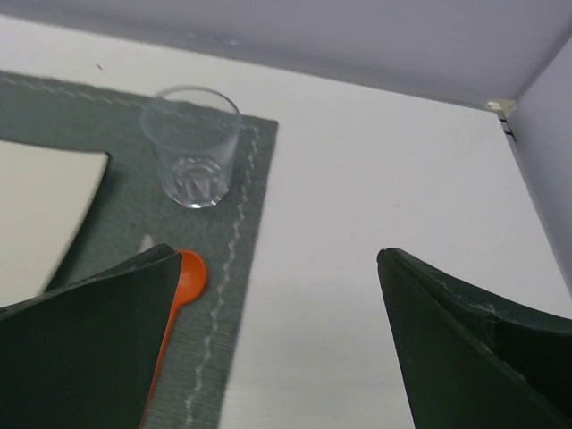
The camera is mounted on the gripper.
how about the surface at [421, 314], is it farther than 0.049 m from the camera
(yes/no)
yes
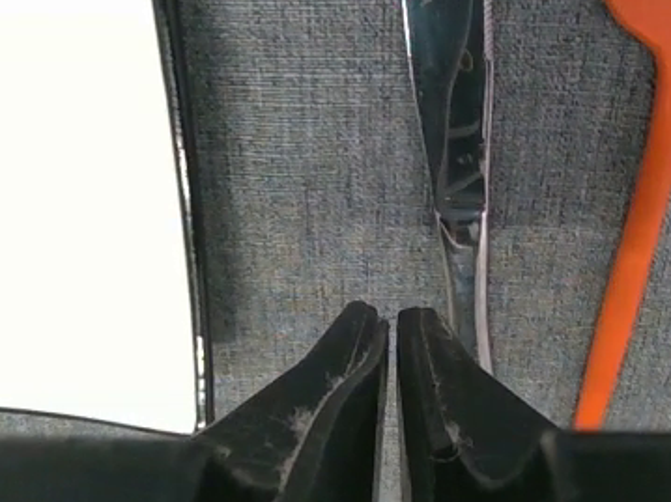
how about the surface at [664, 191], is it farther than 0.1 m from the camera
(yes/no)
yes
